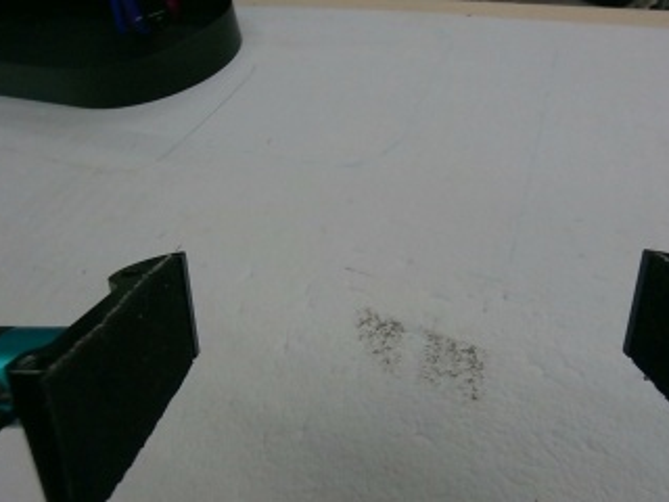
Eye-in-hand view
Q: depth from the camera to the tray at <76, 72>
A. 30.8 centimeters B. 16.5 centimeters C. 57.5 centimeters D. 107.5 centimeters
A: A.
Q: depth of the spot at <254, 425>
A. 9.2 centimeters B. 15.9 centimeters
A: B.
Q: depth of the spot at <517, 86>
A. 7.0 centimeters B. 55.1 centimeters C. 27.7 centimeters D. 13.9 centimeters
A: C.
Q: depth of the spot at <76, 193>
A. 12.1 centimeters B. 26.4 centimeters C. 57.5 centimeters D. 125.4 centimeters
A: B.
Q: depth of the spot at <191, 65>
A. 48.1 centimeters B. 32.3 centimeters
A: B.
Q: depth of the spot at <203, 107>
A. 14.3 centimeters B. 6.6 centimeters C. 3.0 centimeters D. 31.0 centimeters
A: D.
